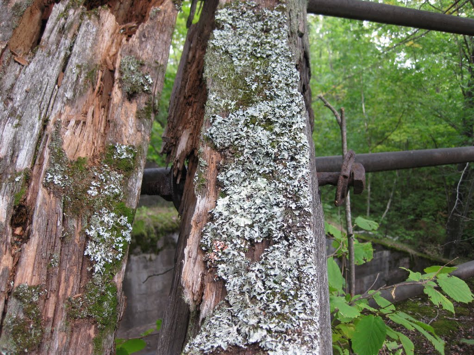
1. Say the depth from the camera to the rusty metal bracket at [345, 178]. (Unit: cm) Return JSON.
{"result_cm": 59.8}
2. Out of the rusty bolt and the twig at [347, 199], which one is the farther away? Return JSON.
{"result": "twig"}
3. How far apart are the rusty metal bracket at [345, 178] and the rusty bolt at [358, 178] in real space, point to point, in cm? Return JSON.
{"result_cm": 2.0}
